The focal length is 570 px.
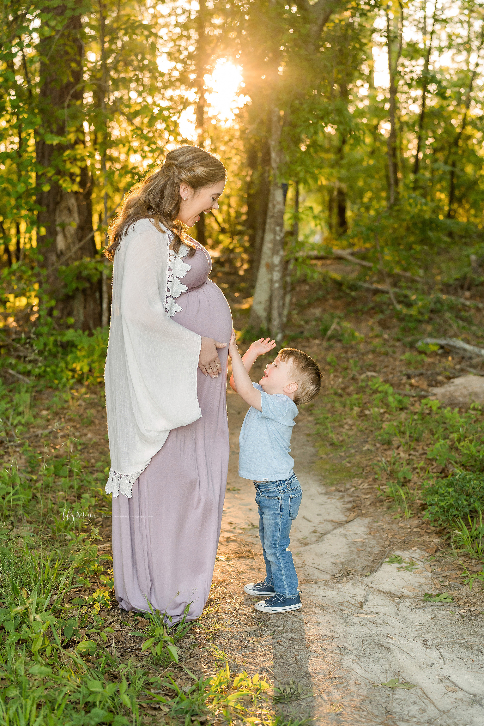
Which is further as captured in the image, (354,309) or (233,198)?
(233,198)

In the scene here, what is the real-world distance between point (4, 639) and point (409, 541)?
8.47ft

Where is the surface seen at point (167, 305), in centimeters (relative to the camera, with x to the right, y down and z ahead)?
(-37, -28, 281)

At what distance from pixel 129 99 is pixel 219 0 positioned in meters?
1.92

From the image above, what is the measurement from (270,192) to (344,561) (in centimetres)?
603

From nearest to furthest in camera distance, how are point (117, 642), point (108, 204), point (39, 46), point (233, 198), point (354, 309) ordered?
point (117, 642), point (39, 46), point (108, 204), point (354, 309), point (233, 198)

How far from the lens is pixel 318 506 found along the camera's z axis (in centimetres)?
461

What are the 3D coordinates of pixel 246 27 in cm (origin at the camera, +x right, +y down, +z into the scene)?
(6, -412, 700)

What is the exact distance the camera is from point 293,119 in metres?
7.46

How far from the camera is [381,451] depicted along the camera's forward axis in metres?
5.23

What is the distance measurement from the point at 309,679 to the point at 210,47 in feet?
24.0

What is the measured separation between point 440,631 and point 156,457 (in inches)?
67.2

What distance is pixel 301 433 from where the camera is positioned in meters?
6.15

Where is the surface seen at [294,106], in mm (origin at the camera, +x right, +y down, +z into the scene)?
(701, -3415, 7598)

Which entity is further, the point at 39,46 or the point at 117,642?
the point at 39,46

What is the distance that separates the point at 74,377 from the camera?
6.86 meters

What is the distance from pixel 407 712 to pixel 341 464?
9.86 ft

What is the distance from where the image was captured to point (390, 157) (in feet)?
31.2

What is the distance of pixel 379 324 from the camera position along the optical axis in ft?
30.9

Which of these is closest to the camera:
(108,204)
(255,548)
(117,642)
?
(117,642)

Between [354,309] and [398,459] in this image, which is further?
[354,309]

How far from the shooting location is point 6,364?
22.4 feet

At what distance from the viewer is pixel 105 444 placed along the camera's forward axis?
212 inches
